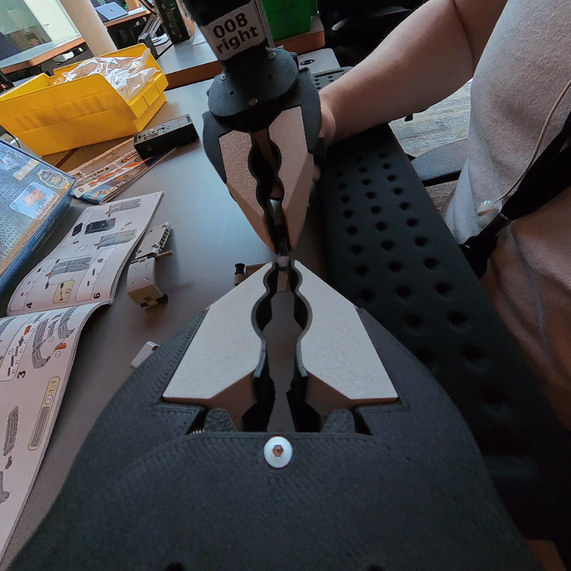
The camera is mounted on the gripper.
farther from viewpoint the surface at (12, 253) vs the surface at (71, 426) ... the surface at (12, 253)
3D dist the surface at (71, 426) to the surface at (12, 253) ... 212 millimetres
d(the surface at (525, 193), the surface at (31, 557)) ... 237 millimetres
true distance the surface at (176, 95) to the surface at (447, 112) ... 1882 millimetres
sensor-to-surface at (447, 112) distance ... 1657 millimetres
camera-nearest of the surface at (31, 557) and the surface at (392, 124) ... the surface at (31, 557)
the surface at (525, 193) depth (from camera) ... 144 millimetres
